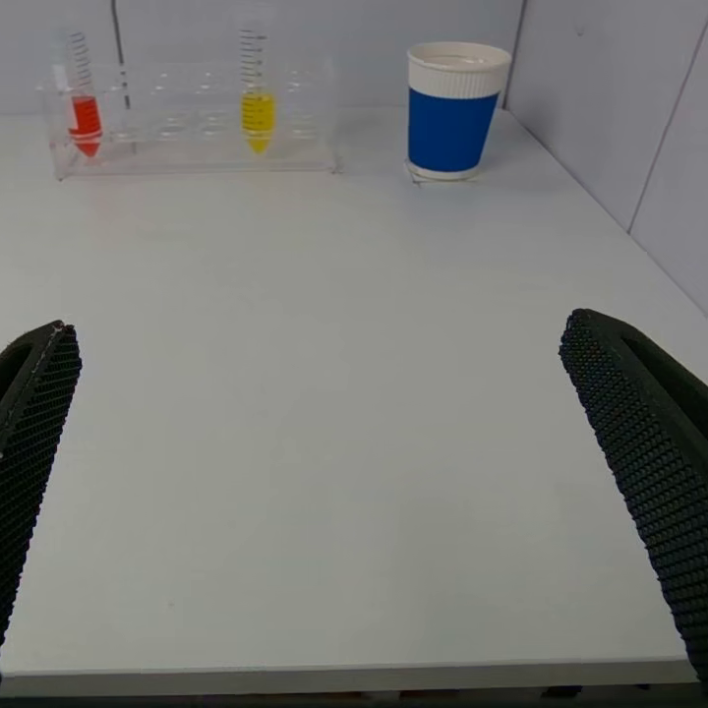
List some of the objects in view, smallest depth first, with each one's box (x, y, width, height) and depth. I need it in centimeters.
blue paper cup: [408, 42, 103, 138], 47.0 cm
test tube: [237, 5, 38, 149], 51.3 cm
test tube: [53, 29, 49, 129], 51.5 cm
clear test tube rack: [39, 59, 301, 121], 55.8 cm

